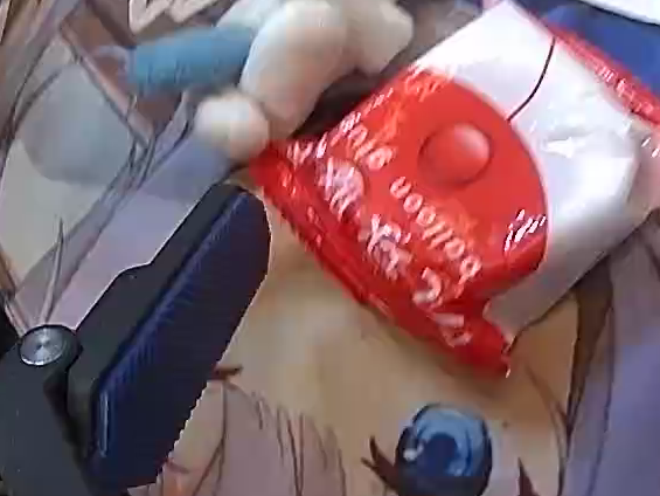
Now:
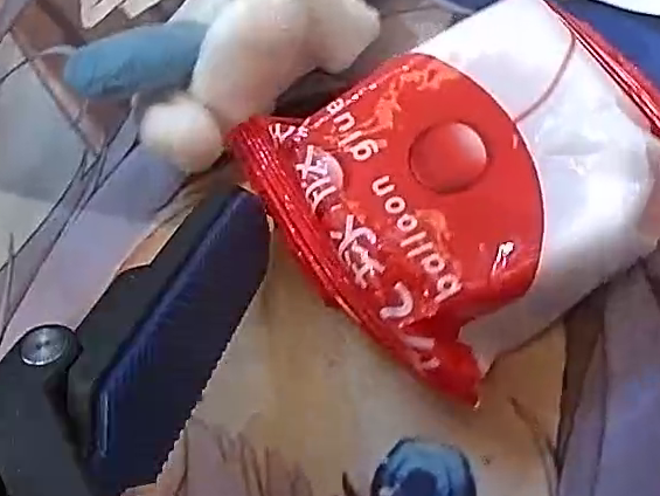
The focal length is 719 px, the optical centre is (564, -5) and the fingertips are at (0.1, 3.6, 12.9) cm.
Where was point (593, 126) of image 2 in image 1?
[577, 116]
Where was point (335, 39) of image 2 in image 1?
[372, 43]
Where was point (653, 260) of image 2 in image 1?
[656, 243]
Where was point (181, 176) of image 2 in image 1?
[230, 164]
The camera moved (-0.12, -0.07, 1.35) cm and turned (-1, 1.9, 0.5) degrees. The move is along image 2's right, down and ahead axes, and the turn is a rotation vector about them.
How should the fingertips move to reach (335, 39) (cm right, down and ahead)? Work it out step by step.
In image 1: (372, 43)
Lens distortion: too large to triangulate
Depth ≈ 12.8 cm
Right of the camera = (x - centre x) × depth / focal length = (335 - 564) × 12.8 / 719 = -4.1 cm
Down from the camera = (y - centre y) × depth / focal length = (39 - (-5)) × 12.8 / 719 = 0.8 cm
From the fingertips = (right, down, depth) - fingertips = (-4.1, 0.8, 12.8) - (0.1, 3.6, 12.9) = (-4.2, -2.8, -0.1) cm
Between the fingers? no
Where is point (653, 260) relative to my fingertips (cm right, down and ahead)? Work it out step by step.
In image 1: (656, 243)
Lens distortion: significant, but it mostly cancels in the depth
Corrected for the turn = (656, 243) rotated by (1, -1.9, -0.5) degrees = (633, 227)
Shift in y = 227 - 260 = -33 px
Pixels from centre = 227 - (-5) = 232 px
Depth = (focal length × move down - pixels from centre × move ahead) / shift = (719 × (-0.07) - 232 × 1.35) / (-33) = (-50.33 - 313.2) / (-33) = -363.53 / (-33) = 11.0 cm
Right of the camera ≈ 1.4 cm
Down from the camera ≈ 4.3 cm
From the fingertips = (right, down, depth) - fingertips = (1.4, 4.3, 11.0) - (0.1, 3.6, 12.9) = (1.3, 0.7, -1.9) cm
Between the fingers? yes
